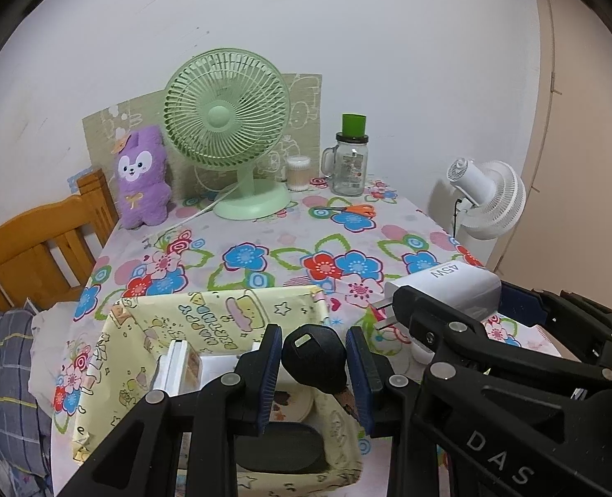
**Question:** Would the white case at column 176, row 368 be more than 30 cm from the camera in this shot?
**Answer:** No

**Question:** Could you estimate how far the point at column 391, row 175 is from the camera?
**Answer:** 75.1 cm

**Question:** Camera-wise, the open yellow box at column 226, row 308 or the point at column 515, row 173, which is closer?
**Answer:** The open yellow box at column 226, row 308

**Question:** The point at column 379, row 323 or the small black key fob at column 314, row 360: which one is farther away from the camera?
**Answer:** The point at column 379, row 323

